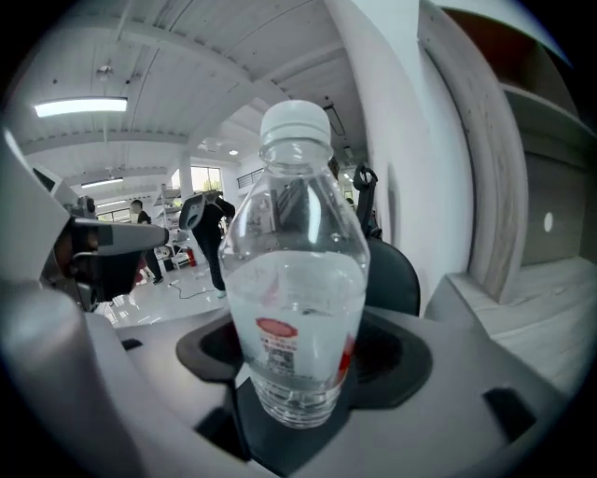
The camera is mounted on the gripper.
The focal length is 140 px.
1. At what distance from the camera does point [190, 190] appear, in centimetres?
approx. 258.1 centimetres
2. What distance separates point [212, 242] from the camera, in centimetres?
approx. 141.0 centimetres
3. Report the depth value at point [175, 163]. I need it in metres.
approx. 2.611 metres
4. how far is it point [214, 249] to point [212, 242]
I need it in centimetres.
approx. 8.6 centimetres
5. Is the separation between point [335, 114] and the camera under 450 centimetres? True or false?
true
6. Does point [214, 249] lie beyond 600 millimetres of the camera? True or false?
true
